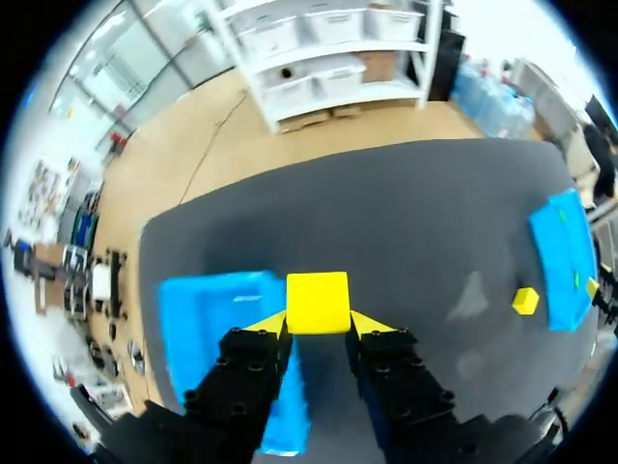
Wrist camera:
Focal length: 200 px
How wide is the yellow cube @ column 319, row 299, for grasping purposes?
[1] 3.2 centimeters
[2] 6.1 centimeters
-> 1
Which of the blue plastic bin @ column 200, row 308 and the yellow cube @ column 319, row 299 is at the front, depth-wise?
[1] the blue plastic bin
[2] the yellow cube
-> 2
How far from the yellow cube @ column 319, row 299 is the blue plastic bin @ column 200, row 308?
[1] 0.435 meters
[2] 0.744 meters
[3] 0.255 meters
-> 3
